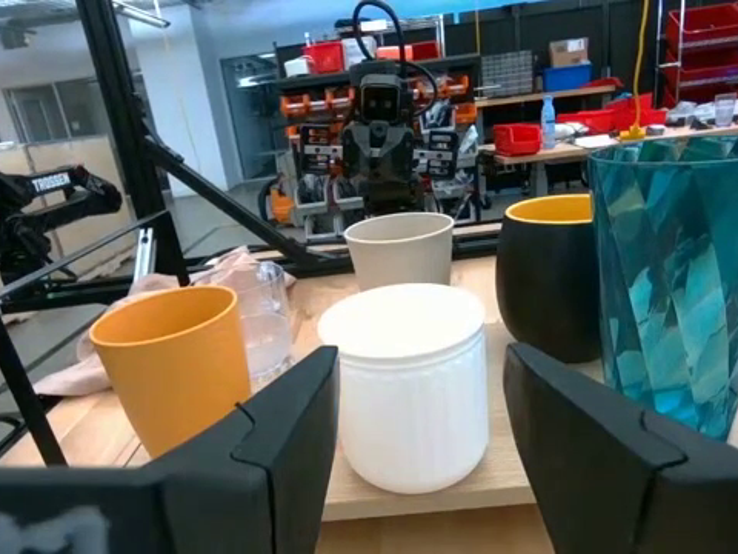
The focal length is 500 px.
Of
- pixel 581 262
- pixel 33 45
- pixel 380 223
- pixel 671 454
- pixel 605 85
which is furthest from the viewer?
pixel 33 45

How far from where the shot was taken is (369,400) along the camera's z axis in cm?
23.2

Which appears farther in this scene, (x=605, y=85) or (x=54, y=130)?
(x=54, y=130)

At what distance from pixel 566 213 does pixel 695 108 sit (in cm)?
263.3

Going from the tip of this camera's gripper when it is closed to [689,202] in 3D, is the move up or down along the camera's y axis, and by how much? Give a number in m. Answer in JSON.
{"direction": "up", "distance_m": 0.050}

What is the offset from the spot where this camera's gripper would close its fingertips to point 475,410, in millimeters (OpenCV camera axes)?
(43, 48, 141)

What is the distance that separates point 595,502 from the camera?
0.070 meters

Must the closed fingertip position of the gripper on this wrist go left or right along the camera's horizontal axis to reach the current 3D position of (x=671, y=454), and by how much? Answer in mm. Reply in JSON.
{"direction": "right", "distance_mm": 26}

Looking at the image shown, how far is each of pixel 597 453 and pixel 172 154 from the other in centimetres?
74.9

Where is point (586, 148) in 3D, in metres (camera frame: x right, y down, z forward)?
(0.944, -0.556, 2.148)

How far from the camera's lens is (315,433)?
8.1 centimetres

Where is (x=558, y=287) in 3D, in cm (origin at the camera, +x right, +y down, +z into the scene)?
(12.4, 0.7, 32.4)

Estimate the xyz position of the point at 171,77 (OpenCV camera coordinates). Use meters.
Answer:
(-1.941, -1.958, 4.896)

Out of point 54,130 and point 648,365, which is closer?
point 648,365

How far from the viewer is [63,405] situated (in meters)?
0.493

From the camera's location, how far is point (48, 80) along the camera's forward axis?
4483mm

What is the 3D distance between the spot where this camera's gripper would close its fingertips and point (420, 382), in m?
0.119

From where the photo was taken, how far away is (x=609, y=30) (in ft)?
11.688

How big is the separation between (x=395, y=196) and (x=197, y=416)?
0.506 meters

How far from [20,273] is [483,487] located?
809mm

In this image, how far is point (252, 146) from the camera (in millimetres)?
5104

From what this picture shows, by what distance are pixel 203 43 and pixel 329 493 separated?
17.617 ft

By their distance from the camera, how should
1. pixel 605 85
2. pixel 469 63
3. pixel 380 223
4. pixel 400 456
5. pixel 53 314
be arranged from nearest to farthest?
pixel 400 456, pixel 380 223, pixel 53 314, pixel 469 63, pixel 605 85

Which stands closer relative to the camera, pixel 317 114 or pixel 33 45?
pixel 317 114

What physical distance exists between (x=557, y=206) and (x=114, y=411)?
436mm

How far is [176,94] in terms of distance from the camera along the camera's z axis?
16.183 ft

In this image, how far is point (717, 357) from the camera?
239 mm
